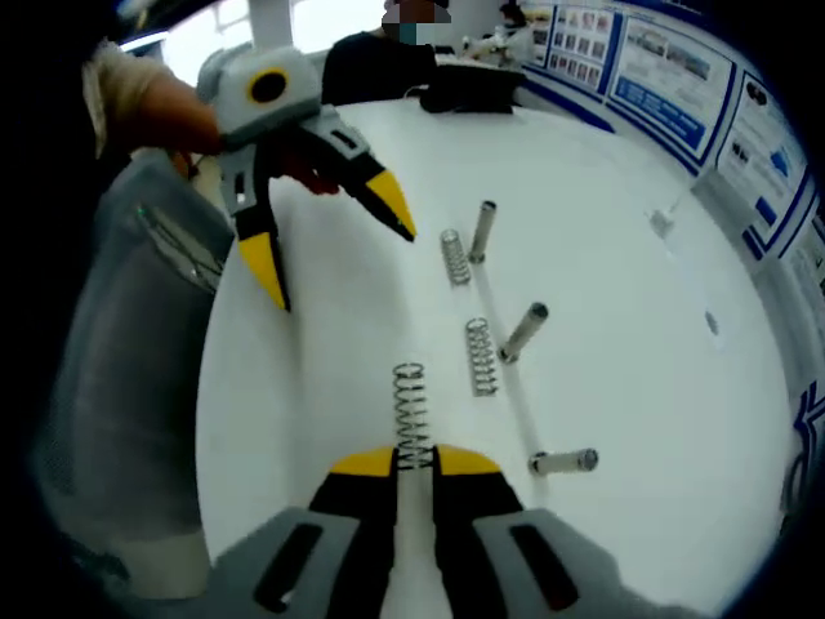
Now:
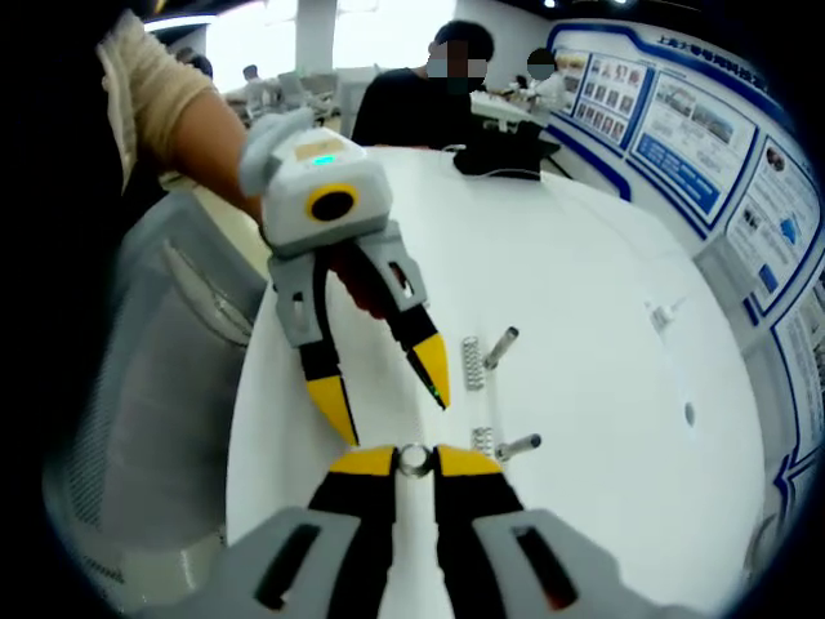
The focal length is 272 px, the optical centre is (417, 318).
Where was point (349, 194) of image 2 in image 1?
[282, 74]
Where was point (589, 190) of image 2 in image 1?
[567, 121]
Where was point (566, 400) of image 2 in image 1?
[571, 293]
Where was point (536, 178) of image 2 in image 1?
[509, 111]
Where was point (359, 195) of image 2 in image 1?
[290, 74]
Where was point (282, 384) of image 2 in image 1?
[251, 311]
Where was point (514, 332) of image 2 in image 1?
[492, 205]
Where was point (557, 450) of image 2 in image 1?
[572, 348]
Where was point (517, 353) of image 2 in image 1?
[506, 248]
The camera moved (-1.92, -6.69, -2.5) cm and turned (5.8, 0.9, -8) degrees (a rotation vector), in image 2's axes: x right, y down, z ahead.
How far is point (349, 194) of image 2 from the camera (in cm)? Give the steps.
In image 1: (282, 74)
Lens distortion: too large to triangulate
Estimated depth: about 12.4 cm
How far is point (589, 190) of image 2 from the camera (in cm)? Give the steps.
In image 1: (567, 121)
Lens distortion: too large to triangulate
Estimated depth: about 62.9 cm
